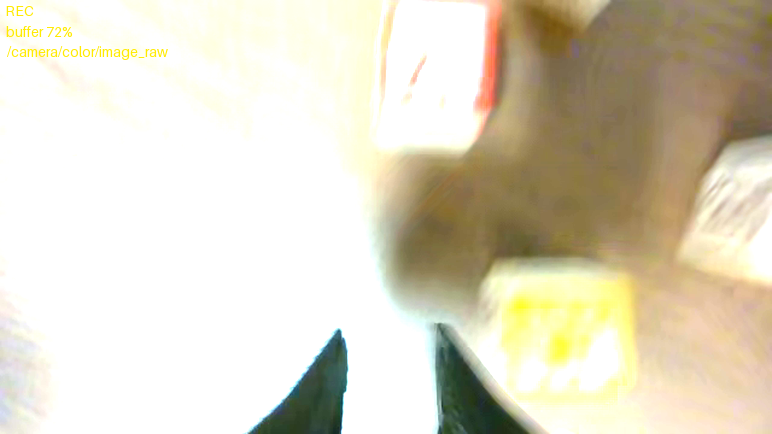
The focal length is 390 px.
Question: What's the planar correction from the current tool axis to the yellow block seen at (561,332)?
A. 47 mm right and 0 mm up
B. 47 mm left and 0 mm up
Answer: A

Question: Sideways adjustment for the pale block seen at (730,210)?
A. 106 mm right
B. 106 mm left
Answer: A

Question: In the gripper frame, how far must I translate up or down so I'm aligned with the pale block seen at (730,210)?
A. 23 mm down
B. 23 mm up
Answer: B

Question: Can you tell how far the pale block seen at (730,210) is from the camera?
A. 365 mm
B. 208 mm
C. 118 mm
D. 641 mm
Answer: C

